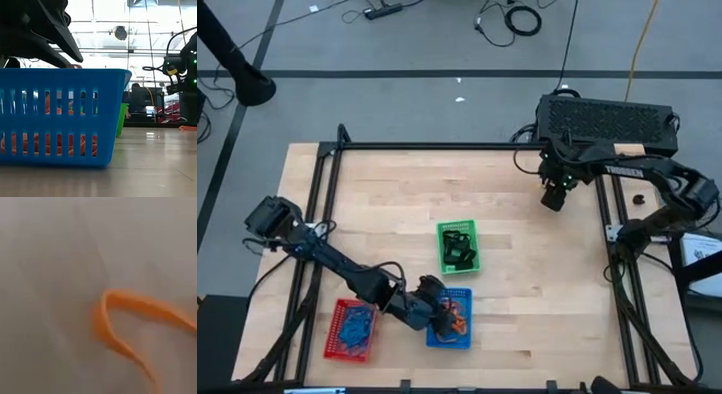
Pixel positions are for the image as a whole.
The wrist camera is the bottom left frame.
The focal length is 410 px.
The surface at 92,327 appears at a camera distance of 0.12 meters.
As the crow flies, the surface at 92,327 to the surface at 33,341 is 0.02 meters.
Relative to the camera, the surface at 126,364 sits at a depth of 0.13 meters.
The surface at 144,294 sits 0.13 meters from the camera.
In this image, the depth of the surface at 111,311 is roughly 0.13 meters.
